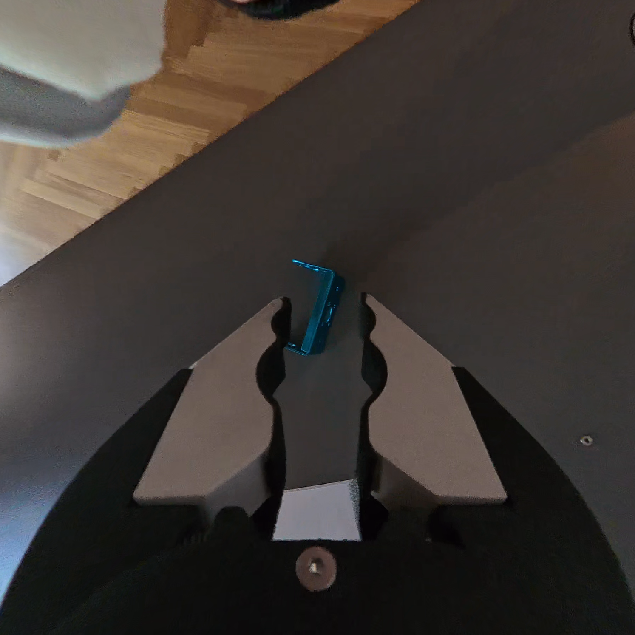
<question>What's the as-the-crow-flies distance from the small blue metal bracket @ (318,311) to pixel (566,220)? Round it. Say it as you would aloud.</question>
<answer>twelve centimetres</answer>
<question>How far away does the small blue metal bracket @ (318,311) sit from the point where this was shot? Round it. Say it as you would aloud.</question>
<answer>sixteen centimetres</answer>
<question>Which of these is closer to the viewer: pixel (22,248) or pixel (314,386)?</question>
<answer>pixel (314,386)</answer>
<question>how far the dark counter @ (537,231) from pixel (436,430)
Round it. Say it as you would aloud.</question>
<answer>thirteen centimetres</answer>
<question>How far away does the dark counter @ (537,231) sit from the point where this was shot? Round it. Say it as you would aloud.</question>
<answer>fifteen centimetres</answer>
